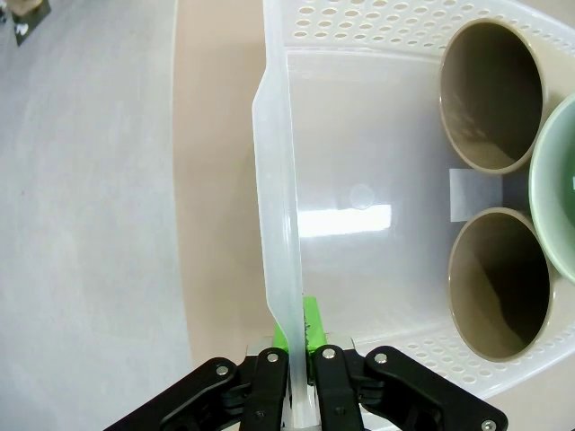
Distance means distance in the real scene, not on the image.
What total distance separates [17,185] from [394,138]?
163.9cm

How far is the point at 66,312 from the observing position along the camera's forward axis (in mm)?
1196

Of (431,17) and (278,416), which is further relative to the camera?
(431,17)

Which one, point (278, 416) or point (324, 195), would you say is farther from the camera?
point (324, 195)

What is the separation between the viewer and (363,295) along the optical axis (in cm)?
23.9

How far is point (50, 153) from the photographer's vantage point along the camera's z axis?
112.2cm

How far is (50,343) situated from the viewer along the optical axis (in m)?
1.229

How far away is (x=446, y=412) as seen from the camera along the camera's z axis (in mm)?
74

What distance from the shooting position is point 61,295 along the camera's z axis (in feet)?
3.900

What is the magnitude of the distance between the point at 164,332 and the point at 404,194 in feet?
3.864

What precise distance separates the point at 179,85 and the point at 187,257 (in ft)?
0.436

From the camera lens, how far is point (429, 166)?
23.4cm

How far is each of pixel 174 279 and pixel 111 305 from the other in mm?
336

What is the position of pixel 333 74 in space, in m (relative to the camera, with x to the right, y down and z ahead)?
(0.035, -0.109, 0.225)

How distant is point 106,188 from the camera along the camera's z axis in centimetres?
111.7

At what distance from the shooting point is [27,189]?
1.149m

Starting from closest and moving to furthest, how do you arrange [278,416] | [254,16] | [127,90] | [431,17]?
[278,416]
[431,17]
[254,16]
[127,90]

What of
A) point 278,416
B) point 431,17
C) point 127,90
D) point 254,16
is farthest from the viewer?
point 127,90

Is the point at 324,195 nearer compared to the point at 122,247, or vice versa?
the point at 324,195

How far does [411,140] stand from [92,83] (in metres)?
1.325

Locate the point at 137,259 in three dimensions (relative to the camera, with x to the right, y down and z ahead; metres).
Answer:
(-0.563, 0.150, 1.136)

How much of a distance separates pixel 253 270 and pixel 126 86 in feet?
3.802

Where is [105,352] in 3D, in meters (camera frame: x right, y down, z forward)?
(-0.801, 0.583, 1.200)
